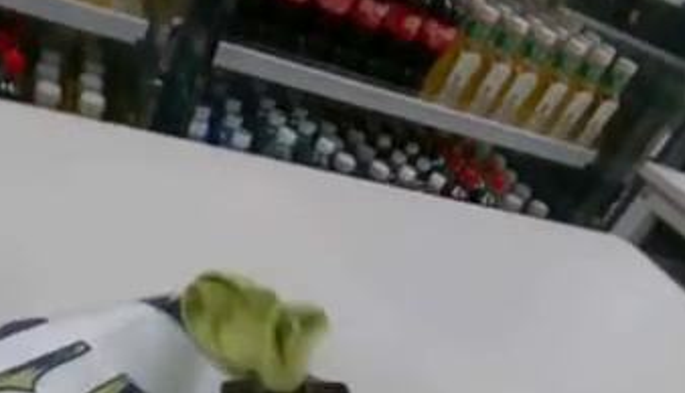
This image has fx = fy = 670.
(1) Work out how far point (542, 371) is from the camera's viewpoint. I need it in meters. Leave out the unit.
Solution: 0.52
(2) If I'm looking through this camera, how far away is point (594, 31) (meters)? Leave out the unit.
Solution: 1.56
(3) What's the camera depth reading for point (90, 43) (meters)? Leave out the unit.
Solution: 1.19
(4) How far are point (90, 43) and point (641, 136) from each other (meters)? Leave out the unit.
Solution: 1.09
